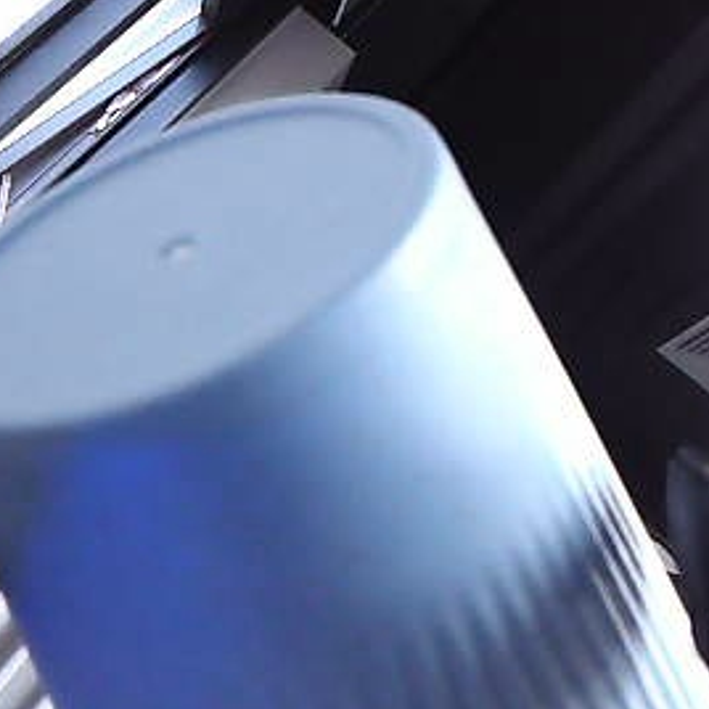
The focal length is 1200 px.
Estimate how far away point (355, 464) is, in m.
0.098
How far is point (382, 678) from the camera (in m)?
0.101
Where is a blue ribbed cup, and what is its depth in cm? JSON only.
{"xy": [339, 591], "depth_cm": 9.9}
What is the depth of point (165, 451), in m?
0.096
